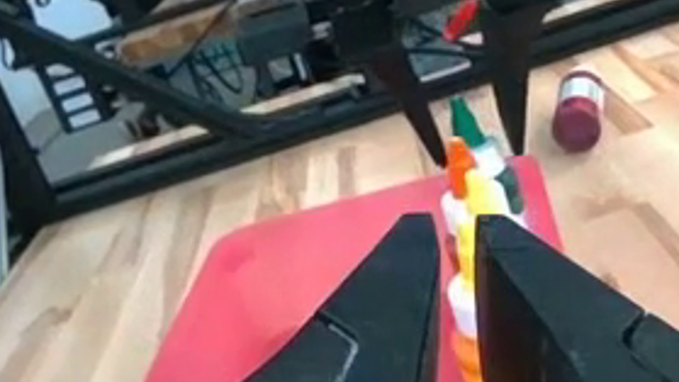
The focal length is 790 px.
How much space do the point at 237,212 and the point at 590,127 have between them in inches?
11.57

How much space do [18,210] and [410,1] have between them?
0.609 meters

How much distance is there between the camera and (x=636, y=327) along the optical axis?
2.88 inches

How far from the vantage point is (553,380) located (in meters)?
0.075

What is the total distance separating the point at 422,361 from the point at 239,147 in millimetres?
722

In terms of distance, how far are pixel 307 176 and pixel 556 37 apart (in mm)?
281

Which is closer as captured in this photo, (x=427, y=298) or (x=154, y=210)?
(x=427, y=298)

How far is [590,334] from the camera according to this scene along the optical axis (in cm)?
7.2

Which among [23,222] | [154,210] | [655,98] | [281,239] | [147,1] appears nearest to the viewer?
[281,239]

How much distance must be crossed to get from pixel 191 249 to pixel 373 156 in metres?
0.169

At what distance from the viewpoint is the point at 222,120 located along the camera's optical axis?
2.567ft

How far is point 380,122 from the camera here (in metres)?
0.749

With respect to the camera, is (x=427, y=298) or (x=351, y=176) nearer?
(x=427, y=298)

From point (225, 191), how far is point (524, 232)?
2.096 ft

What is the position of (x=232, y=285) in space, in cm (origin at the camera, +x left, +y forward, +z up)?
(5.9, 45.2, -5.2)

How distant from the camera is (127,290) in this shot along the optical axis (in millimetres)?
601

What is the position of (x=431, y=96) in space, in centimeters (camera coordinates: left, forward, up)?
(-9.0, 75.2, 9.1)

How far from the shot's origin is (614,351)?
6.9 cm

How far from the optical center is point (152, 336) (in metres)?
0.526

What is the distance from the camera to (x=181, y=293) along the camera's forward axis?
0.571m

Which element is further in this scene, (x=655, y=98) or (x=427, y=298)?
(x=655, y=98)

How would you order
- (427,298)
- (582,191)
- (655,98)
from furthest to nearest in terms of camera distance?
(655,98) > (582,191) > (427,298)

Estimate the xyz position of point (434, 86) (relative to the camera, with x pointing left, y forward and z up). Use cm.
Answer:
(-9.1, 74.8, 10.0)
